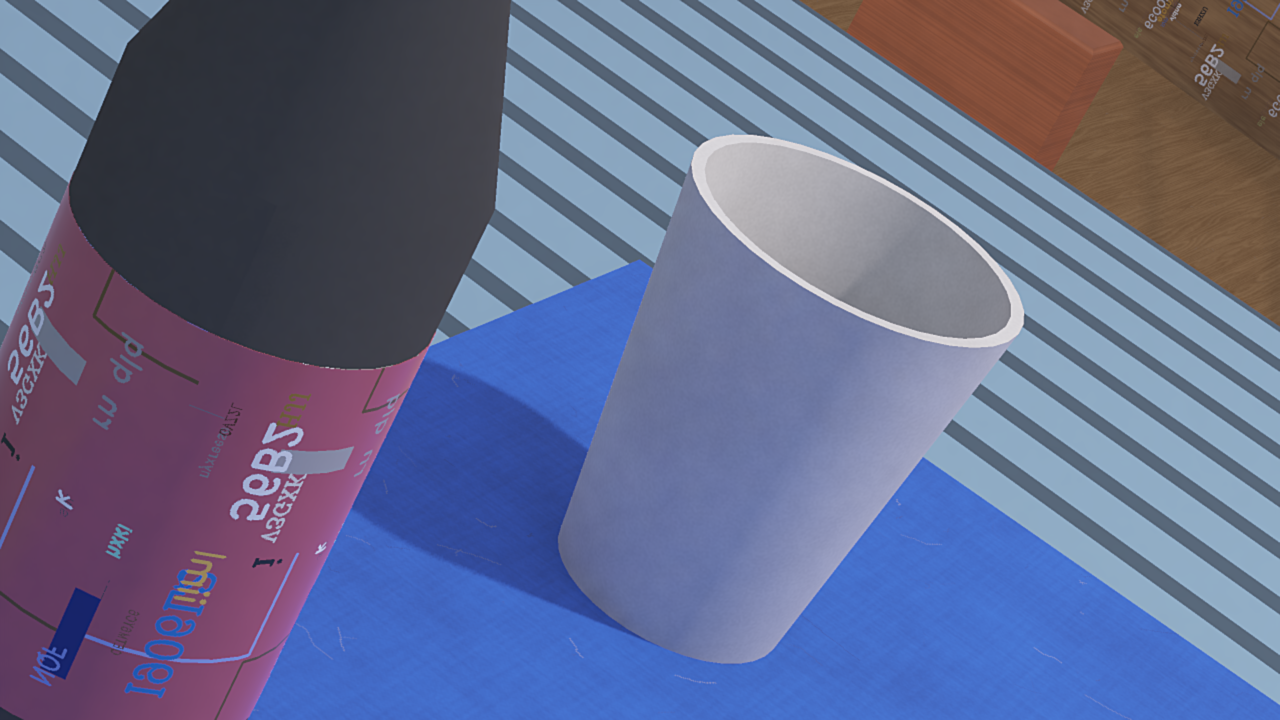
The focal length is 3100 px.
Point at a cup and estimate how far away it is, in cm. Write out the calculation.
Location: (774, 393)
Endpoints: (708, 660), (880, 177)
Size in the image = √((880 − 708)² + (660 − 177)²) = 513 px
Real size ≈ 11.2 cm
Distance = focal length × real size / size in the image = 3100 × 11.2 / 513 = 67.7 cm
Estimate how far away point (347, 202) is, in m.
0.440
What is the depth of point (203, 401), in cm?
45.3
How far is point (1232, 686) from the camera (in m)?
0.766
